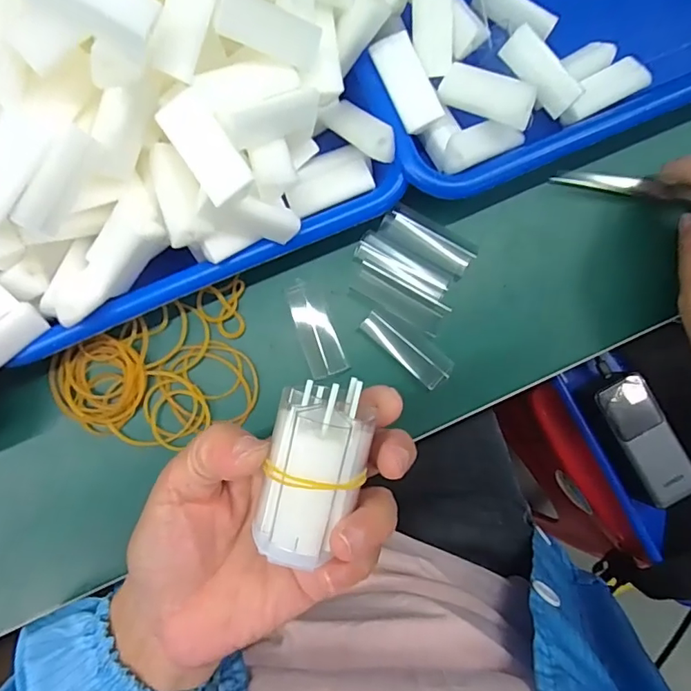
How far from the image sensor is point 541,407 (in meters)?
0.549

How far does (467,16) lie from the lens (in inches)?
9.76

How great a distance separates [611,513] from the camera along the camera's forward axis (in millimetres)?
527

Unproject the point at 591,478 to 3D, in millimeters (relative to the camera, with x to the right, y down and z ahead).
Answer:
(260, 141, 531)

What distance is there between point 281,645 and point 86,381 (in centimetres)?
17.9

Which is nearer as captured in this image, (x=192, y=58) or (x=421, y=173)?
(x=192, y=58)

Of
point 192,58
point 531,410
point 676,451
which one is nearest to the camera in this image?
point 192,58

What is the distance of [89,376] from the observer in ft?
0.905

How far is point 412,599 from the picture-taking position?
1.008ft

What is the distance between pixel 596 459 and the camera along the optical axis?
1.704ft

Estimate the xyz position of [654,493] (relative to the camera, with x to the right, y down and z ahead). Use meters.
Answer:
(0.299, 0.143, 0.485)

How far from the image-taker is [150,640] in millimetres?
215

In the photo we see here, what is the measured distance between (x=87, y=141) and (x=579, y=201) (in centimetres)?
25.3

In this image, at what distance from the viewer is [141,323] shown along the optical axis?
0.890ft

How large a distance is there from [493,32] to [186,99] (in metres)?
0.169

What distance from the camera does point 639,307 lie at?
28.7 cm

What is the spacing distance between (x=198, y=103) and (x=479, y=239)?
0.523ft

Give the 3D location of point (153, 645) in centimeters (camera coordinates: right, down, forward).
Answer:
(-8.2, 12.8, 21.5)

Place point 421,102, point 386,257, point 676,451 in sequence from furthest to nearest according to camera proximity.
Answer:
1. point 676,451
2. point 386,257
3. point 421,102

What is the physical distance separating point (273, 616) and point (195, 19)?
246 millimetres

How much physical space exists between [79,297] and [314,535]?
15.2cm

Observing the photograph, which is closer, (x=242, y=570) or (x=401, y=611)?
(x=242, y=570)
